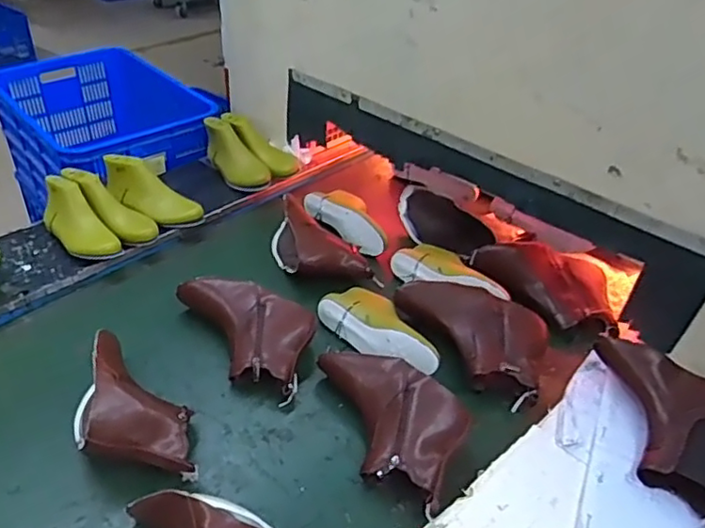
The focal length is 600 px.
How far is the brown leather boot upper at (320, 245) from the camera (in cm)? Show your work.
Edge pixels: (282, 201), (378, 283)
True size ≈ 24.1 cm
Apparent size = √((378 − 282)² + (283 − 201)²) = 126 px
Depth = focal length × true size / apparent size = 600 × 24.1 / 126 = 114.8 cm
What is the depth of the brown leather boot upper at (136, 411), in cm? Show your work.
Edge pixels: (74, 435), (195, 466)
True size ≈ 17.6 cm
Apparent size = √((195 − 74)² + (466 − 435)²) = 125 px
Depth = focal length × true size / apparent size = 600 × 17.6 / 125 = 84.5 cm
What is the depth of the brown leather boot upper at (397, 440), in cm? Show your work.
Edge pixels: (317, 360), (457, 450)
True size ≈ 23.4 cm
Apparent size = √((457 − 317)² + (450 − 360)²) = 166 px
Depth = focal length × true size / apparent size = 600 × 23.4 / 166 = 84.6 cm
